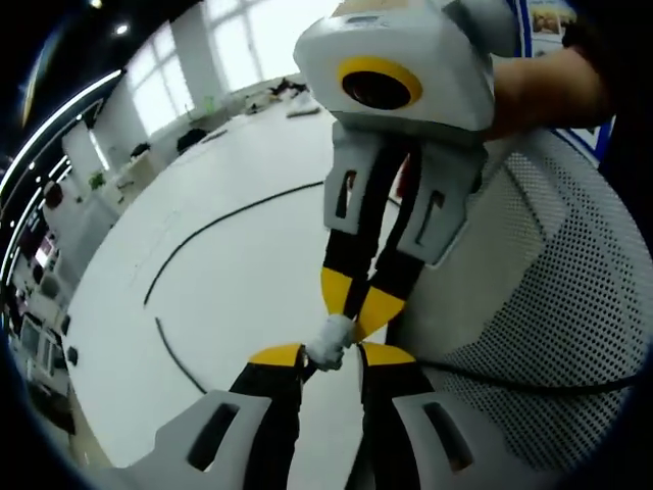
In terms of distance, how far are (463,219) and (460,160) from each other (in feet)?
0.086

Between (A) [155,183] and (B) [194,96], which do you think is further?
(B) [194,96]

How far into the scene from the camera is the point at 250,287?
0.303 metres

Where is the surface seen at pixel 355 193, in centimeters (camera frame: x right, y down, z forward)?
(1.3, -2.8, 11.0)

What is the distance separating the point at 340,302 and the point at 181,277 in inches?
14.46

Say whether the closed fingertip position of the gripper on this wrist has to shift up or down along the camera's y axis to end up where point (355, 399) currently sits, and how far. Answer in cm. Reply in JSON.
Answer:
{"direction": "down", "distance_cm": 10.3}

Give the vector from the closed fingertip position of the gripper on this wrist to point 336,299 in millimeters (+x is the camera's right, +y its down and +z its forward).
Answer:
(0, -28, 5)

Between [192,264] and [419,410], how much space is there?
16.79 inches

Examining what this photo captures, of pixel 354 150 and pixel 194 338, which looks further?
pixel 194 338

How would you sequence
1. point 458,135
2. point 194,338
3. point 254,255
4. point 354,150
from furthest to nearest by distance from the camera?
point 254,255
point 194,338
point 354,150
point 458,135

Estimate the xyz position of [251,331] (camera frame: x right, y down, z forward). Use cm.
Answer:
(-10.4, 11.2, 25.6)

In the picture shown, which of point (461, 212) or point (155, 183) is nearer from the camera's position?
point (461, 212)

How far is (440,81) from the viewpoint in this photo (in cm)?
4.2

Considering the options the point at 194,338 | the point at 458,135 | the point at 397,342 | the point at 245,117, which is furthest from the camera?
the point at 245,117

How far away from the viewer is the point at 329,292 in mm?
122

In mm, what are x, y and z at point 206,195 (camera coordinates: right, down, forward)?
(-348, -144, 525)

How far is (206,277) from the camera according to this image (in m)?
0.330

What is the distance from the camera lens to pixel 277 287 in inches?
11.66

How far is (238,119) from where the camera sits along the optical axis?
1.210 metres

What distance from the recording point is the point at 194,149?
3.207 ft

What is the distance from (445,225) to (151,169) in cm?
363.1

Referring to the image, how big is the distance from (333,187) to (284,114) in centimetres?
111.6

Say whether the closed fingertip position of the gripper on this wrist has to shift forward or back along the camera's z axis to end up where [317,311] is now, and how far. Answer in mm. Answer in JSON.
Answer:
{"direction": "forward", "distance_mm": 147}

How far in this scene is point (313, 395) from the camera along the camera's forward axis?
0.195 metres

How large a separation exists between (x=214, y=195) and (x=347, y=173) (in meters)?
0.522

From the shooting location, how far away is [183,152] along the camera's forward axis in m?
1.114

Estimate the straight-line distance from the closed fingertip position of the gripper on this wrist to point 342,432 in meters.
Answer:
0.143
